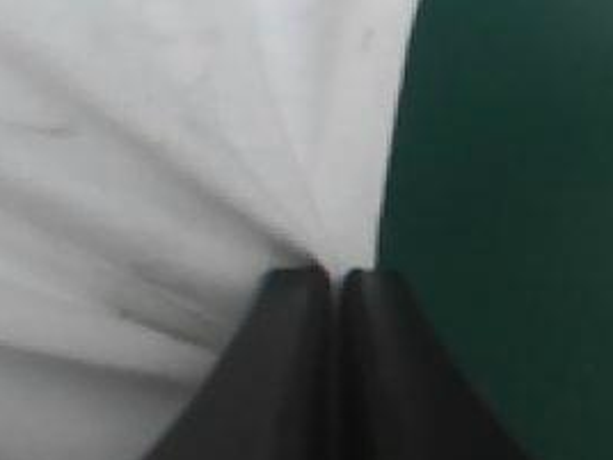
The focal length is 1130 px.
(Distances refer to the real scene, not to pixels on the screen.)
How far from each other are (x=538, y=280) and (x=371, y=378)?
98 millimetres

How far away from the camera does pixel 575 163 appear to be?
0.18m

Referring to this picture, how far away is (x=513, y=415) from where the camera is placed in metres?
0.20

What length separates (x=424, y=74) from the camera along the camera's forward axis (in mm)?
181

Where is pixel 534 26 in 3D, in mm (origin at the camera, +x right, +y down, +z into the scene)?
(36, -32, 176)

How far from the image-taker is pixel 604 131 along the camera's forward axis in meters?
0.18

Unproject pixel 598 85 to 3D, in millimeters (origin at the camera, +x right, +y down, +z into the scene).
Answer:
(46, -23, 178)

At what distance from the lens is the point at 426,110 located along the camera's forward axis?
183mm

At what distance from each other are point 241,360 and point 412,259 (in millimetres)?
95

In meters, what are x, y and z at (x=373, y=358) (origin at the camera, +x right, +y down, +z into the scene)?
(0.006, 0.011, 0.100)

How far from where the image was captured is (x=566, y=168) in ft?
0.60

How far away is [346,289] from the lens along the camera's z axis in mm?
115

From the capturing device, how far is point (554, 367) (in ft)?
0.64

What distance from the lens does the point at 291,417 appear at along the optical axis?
91mm
